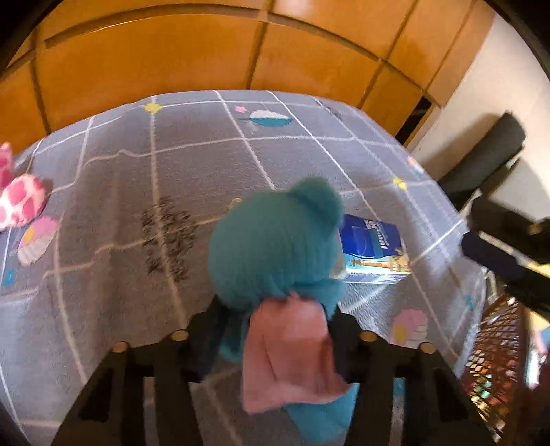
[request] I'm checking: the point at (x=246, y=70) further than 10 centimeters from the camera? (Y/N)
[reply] Y
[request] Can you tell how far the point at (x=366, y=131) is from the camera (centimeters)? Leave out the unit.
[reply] 36.8
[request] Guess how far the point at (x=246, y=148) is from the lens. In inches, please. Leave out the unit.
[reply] 8.8
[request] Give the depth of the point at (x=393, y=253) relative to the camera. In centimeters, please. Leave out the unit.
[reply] 16.0
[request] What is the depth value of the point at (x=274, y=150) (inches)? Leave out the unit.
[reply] 9.2
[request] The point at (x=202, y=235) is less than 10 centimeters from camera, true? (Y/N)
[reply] N
